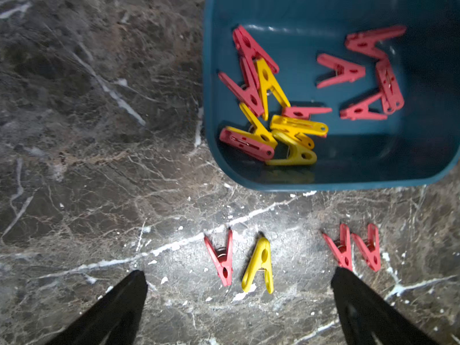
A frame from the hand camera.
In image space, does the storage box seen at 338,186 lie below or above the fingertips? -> above
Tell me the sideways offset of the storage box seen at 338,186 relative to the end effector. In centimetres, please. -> 8.5 centimetres to the right
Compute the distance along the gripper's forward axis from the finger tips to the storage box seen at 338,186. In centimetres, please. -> 7.5 centimetres
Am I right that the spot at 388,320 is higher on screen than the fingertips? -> no
